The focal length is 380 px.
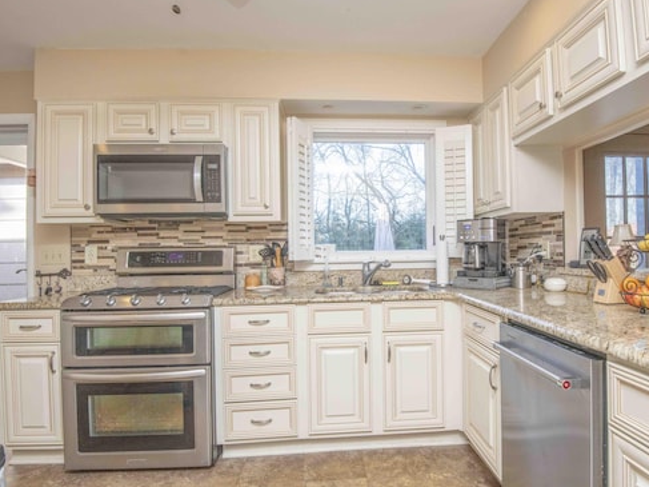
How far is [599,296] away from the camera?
5.12 ft

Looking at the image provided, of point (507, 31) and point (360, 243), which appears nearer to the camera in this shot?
point (507, 31)

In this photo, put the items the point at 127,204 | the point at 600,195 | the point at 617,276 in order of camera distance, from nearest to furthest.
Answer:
1. the point at 617,276
2. the point at 600,195
3. the point at 127,204

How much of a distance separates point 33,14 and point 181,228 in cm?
140

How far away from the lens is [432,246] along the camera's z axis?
2.86 metres

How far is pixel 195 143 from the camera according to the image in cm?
252

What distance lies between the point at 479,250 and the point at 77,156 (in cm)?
263

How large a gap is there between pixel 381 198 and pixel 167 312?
5.48 feet

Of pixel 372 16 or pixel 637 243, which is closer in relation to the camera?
pixel 637 243

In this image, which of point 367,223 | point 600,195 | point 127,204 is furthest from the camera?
point 367,223

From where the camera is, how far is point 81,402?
7.12 ft

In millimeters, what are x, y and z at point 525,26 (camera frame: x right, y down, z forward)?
(1095, -1176, 1990)

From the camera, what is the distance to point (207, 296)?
2173mm

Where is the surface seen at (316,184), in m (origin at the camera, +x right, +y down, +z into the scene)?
(-0.05, -0.44, 2.94)

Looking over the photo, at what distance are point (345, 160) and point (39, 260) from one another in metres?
2.26

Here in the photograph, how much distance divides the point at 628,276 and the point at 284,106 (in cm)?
226

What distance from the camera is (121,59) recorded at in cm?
261

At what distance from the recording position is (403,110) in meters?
2.75

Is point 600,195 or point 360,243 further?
point 360,243

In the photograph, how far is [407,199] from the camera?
115 inches

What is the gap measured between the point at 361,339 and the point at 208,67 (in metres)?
1.99

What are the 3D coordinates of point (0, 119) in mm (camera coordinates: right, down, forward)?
(-2264, -872, 2957)

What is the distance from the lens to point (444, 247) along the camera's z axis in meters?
2.58
